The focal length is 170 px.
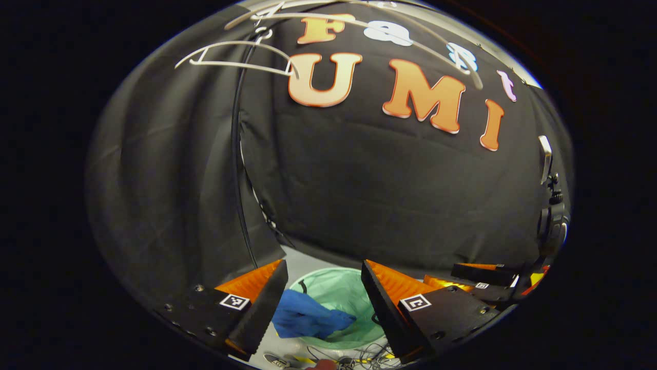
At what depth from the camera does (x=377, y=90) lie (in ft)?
1.599

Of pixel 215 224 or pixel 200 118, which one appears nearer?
pixel 200 118

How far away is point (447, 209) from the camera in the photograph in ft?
1.845

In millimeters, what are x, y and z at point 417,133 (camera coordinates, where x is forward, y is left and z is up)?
(509, -328, 225)

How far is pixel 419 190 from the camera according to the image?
22.84 inches

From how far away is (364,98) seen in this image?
1.688ft

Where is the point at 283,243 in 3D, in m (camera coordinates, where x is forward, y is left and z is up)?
(0.871, 0.254, -0.369)

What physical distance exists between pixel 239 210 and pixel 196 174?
368 millimetres

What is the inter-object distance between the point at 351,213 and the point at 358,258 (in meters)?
0.320

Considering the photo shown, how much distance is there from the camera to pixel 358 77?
1.583 ft

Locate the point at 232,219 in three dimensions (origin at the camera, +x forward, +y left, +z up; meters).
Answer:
(0.653, 0.437, -0.169)

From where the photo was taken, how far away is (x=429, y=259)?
2.188ft

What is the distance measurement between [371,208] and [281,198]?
1.433 feet

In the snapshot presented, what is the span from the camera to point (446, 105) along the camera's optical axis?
419 mm

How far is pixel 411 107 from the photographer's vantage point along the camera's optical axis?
47.3 cm

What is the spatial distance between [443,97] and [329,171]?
0.591 meters

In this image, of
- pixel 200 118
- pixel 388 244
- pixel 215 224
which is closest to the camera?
pixel 200 118

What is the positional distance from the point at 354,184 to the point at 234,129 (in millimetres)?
497

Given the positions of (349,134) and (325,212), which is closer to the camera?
(349,134)

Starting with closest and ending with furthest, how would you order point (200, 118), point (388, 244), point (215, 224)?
point (200, 118), point (215, 224), point (388, 244)

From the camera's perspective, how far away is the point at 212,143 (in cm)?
54.9

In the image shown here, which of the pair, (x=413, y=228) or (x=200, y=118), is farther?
(x=413, y=228)

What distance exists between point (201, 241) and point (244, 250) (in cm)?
23.9
